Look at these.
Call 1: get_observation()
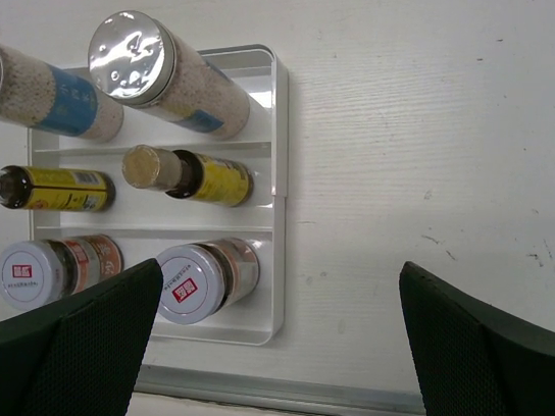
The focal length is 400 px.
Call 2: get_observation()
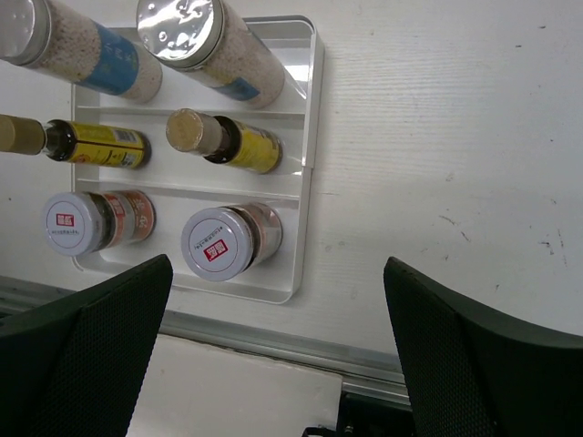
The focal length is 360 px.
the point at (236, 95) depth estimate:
31.1 centimetres
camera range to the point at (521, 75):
30.7 centimetres
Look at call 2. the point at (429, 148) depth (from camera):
33.3 centimetres
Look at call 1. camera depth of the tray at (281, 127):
36.7 centimetres
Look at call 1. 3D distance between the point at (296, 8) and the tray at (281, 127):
12.2 centimetres
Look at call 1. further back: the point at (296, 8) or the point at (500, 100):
The point at (296, 8)
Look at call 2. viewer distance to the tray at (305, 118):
32.0 centimetres
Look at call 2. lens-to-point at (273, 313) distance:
39.1 centimetres
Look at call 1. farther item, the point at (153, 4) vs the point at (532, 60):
The point at (153, 4)
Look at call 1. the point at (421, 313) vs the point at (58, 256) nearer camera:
The point at (421, 313)
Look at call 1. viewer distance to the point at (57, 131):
37.7 centimetres
